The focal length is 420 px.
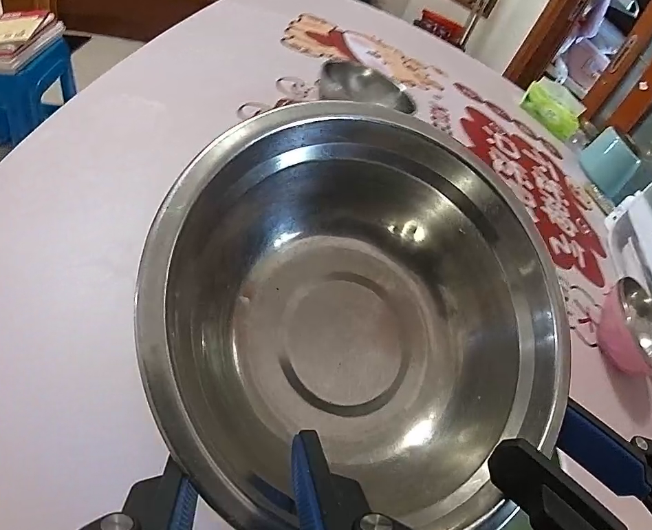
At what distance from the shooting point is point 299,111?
0.454 ft

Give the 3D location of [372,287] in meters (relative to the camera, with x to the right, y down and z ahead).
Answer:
(0.019, 0.009, 0.173)

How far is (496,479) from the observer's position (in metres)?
0.11

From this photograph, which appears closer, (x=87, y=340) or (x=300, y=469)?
(x=300, y=469)

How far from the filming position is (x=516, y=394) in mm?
147

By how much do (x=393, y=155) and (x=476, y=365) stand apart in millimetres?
88

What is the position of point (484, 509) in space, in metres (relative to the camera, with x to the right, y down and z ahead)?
(0.055, 0.074, 0.114)

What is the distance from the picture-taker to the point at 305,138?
0.14 m

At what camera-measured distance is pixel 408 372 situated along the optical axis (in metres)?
0.17

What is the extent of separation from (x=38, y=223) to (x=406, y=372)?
0.27 m

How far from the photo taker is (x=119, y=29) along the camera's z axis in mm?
1792

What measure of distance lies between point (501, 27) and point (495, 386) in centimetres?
216.3

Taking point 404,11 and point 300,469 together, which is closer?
point 300,469

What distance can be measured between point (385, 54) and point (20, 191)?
63.4cm

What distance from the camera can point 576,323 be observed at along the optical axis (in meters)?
0.43

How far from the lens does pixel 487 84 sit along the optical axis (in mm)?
841

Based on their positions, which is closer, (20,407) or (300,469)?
(300,469)

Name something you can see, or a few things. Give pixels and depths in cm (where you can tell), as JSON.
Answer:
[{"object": "teal container", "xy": [611, 165]}, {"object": "pink tablecloth", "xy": [3, 320], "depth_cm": 20.6}, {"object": "large steel bowl", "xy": [353, 327], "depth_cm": 16.7}, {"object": "green tissue box", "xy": [549, 107], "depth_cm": 81.4}]
